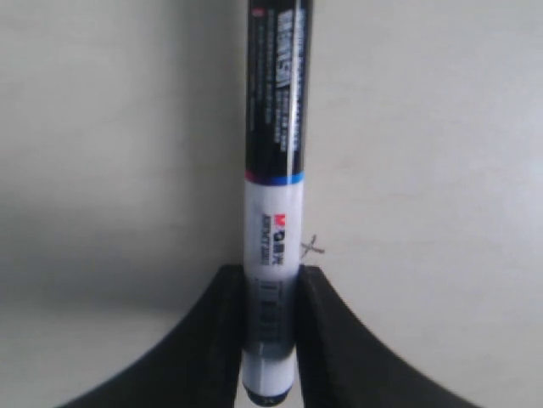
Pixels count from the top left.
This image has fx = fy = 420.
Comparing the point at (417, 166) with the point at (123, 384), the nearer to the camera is the point at (123, 384).
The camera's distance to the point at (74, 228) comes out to twelve centimetres.
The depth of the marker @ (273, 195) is ten centimetres.
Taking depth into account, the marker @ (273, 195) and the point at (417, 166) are five centimetres apart.
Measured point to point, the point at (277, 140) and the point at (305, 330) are four centimetres apart.
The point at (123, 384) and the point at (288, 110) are six centimetres apart.
